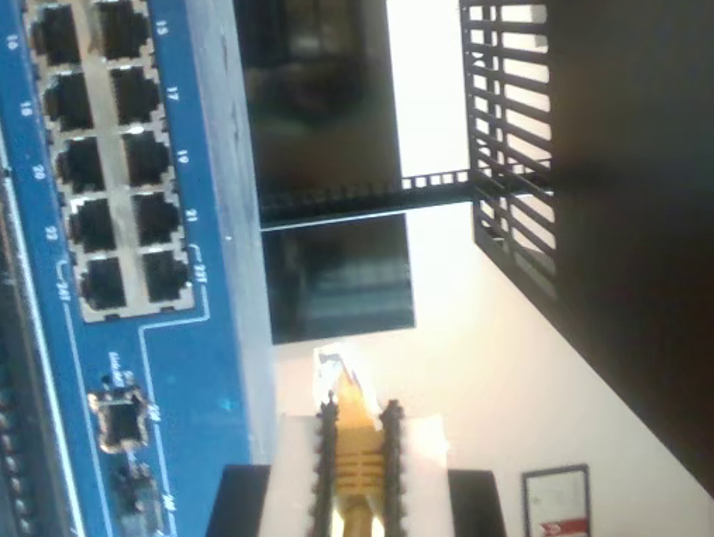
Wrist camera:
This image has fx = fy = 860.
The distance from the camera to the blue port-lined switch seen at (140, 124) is 19.1 cm.
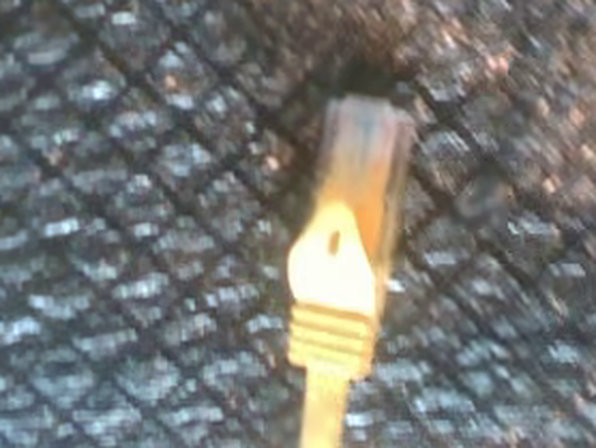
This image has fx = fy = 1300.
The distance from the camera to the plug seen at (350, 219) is 17.9 cm.
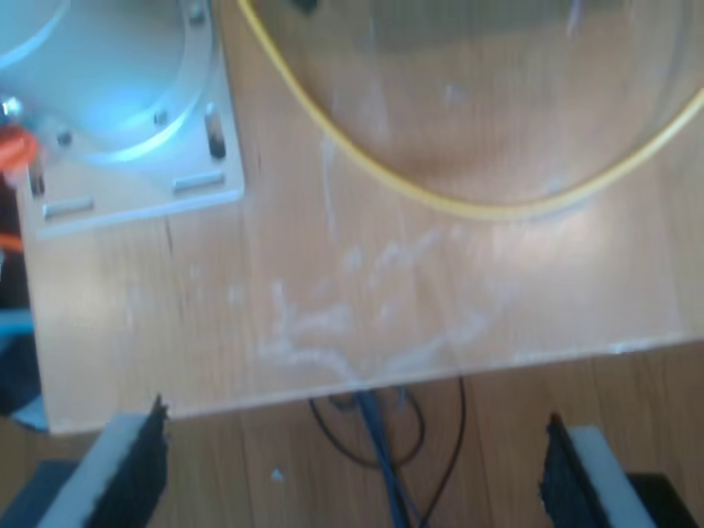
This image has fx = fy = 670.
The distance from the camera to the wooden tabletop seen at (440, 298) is 36.1 cm.
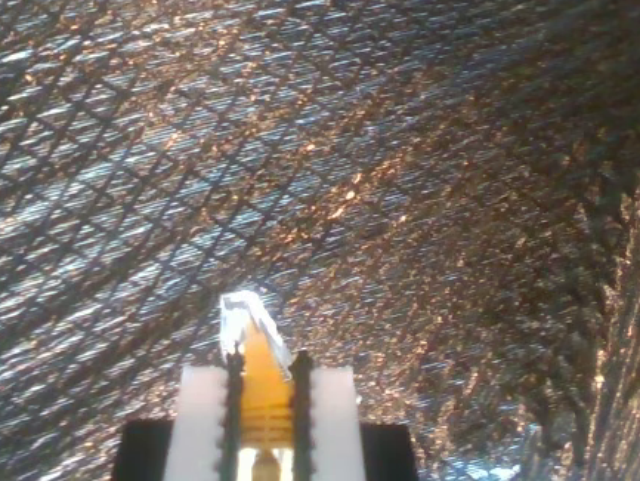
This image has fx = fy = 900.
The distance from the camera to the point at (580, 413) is 30.5 cm.
